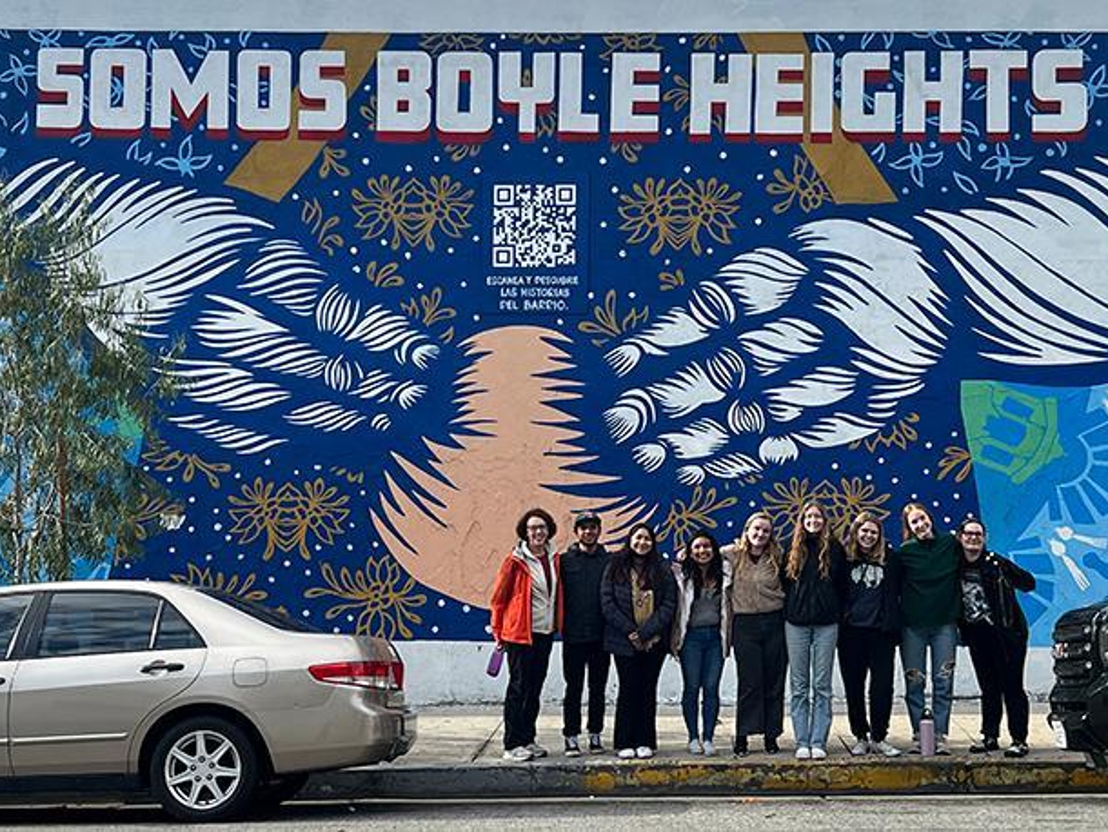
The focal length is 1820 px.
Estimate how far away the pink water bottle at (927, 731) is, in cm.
1283.6
